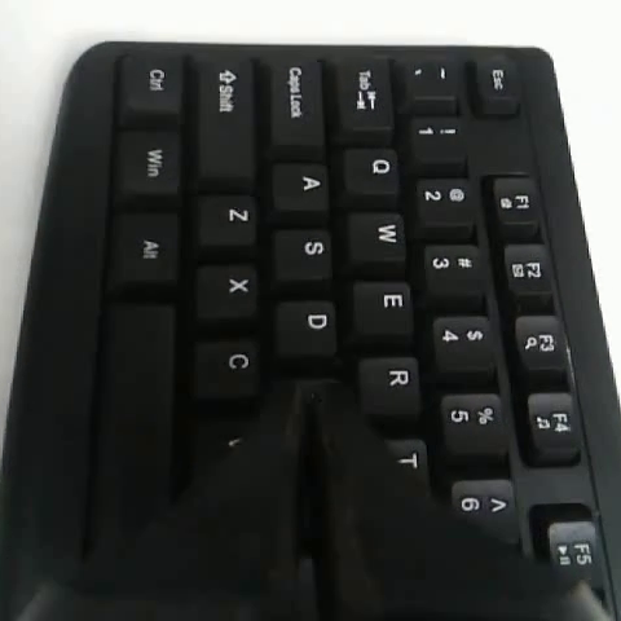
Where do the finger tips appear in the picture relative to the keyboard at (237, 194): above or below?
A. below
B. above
A. below
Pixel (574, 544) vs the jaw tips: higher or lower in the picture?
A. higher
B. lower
B. lower
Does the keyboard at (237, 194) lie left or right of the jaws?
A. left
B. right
A. left
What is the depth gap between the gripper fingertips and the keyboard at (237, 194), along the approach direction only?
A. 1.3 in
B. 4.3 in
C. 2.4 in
C. 2.4 in
